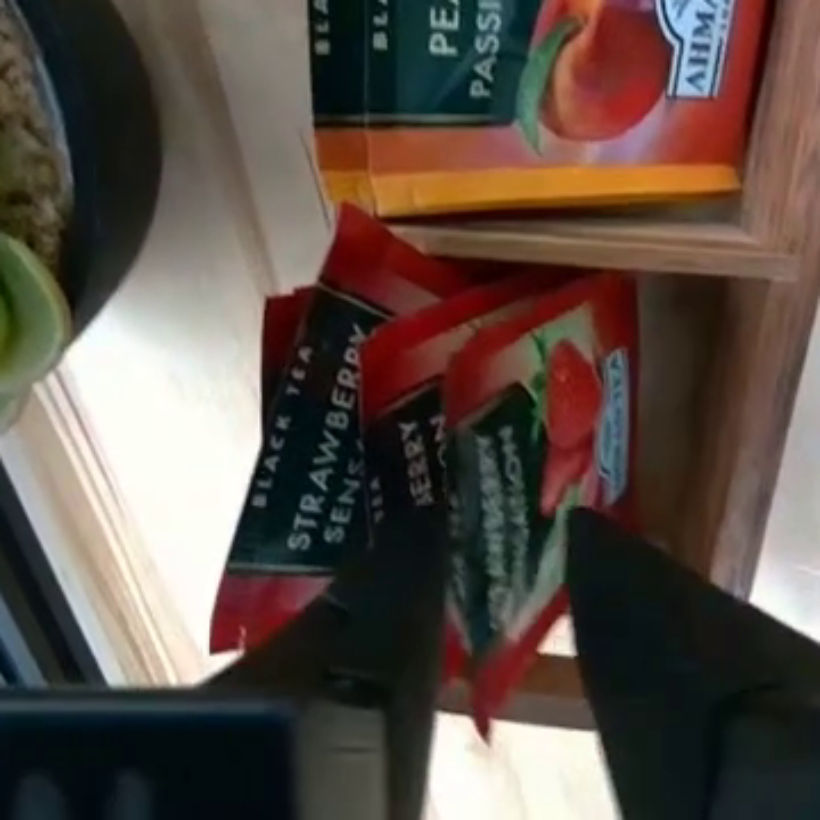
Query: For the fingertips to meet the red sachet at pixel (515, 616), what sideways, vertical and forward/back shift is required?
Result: Left: 0.0 centimetres / down: 1.1 centimetres / back: 0.2 centimetres
